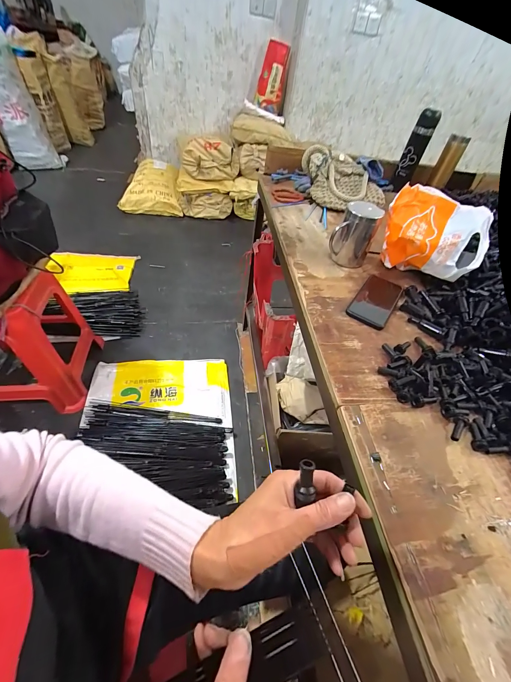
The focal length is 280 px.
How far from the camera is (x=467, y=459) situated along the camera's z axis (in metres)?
0.368

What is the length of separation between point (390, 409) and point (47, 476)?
0.423 m

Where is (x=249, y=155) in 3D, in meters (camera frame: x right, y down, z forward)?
(-0.041, -1.213, 1.857)

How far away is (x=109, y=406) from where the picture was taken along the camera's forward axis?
43.36 inches

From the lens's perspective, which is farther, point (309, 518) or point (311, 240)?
point (311, 240)

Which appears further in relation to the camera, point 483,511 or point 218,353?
point 218,353

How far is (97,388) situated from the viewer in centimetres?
113.3

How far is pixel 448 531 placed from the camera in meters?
0.309

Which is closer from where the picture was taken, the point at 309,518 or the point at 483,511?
the point at 309,518

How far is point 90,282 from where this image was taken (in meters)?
1.526

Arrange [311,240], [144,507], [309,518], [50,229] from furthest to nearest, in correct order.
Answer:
1. [50,229]
2. [311,240]
3. [144,507]
4. [309,518]

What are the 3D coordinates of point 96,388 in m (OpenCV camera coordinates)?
(-0.635, 0.192, 1.133)

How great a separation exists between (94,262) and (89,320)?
20.23 inches

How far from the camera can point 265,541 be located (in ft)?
0.718

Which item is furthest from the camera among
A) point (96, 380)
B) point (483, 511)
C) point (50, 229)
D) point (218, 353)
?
point (218, 353)

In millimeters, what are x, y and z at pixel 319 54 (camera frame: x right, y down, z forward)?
(398, -1792, 1771)

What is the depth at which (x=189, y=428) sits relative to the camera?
1.071 meters

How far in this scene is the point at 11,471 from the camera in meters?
0.257

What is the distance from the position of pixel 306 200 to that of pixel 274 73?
163.7 centimetres

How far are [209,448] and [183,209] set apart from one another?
175.3 centimetres

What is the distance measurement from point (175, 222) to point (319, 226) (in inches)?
63.47

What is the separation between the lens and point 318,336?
487mm

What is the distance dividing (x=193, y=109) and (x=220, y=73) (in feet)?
0.907
